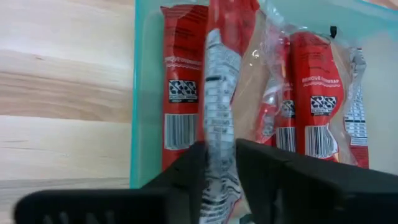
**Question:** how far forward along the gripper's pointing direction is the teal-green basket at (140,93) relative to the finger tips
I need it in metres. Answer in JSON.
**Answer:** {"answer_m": 0.068}

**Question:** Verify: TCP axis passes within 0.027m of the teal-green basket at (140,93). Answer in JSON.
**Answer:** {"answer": false}

